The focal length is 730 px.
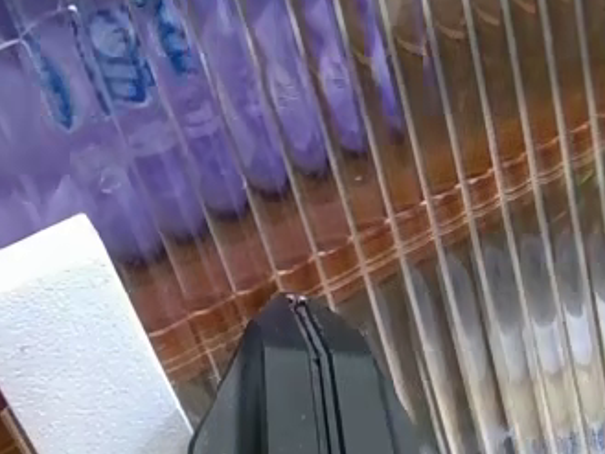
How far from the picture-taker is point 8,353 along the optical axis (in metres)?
0.083

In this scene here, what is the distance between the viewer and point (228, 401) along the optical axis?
8.5cm

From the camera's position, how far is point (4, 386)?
83 mm

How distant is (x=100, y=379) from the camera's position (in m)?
0.085

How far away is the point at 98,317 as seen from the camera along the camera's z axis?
0.085 m

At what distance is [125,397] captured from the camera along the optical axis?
85 millimetres

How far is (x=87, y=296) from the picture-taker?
8.5 cm

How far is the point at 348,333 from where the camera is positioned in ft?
0.315
